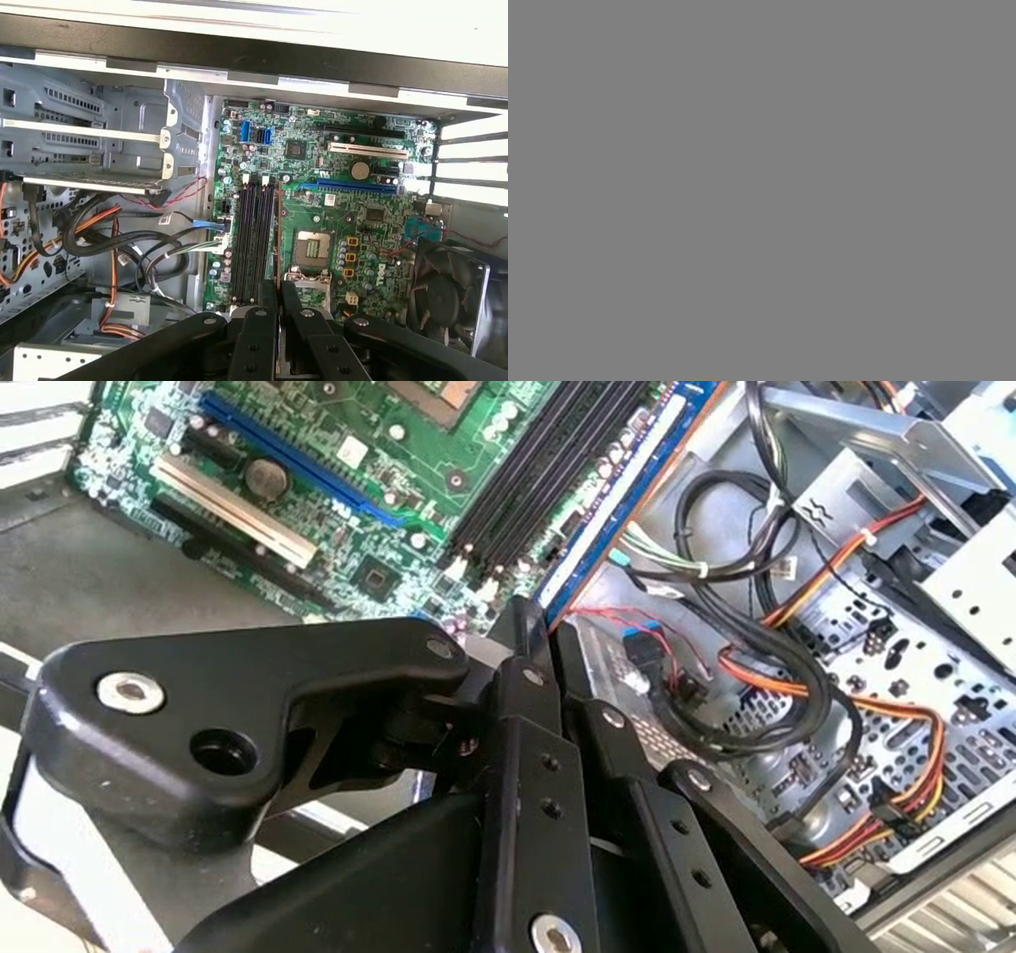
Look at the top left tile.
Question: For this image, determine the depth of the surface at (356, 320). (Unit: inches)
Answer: 4 in.

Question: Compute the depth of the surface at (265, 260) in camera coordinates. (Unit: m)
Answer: 0.36 m.

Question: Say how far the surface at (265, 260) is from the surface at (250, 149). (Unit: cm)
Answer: 13 cm.

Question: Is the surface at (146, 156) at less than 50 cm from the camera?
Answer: Yes.

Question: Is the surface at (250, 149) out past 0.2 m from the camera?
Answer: Yes.

